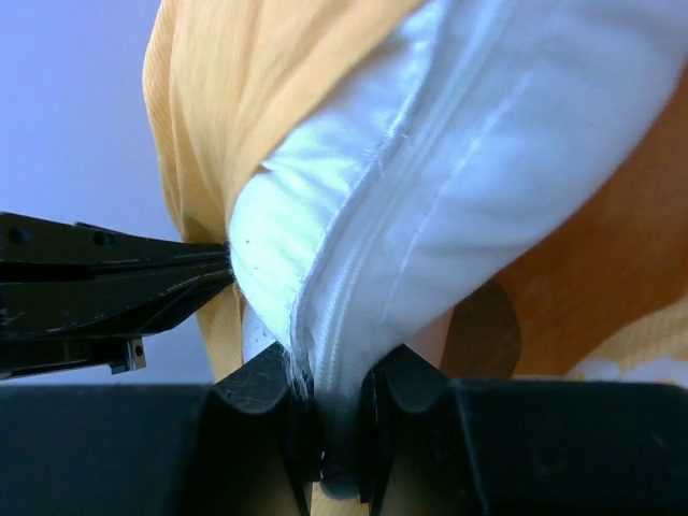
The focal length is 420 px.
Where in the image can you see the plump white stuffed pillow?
(453,160)

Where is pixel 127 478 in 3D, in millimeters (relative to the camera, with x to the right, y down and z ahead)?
(-15, 15, 29)

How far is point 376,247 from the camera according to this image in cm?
9.2

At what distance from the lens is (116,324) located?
0.206 meters

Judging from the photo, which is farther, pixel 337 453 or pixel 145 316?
pixel 145 316

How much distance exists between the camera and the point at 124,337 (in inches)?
8.47

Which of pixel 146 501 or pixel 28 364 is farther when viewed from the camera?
pixel 28 364

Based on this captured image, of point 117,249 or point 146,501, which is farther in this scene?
point 117,249

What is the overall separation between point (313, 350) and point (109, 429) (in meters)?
0.062

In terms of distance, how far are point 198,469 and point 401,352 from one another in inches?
2.71

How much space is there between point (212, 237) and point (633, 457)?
21.3 cm

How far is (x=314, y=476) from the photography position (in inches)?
3.68

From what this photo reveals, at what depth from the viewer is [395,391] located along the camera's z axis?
73 mm

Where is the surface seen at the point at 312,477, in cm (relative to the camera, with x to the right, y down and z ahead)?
(-0.6, 4.9, 9.2)

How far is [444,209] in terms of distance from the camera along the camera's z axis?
0.091 metres

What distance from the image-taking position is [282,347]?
98mm

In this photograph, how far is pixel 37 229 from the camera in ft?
0.560

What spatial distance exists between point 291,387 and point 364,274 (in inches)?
1.13
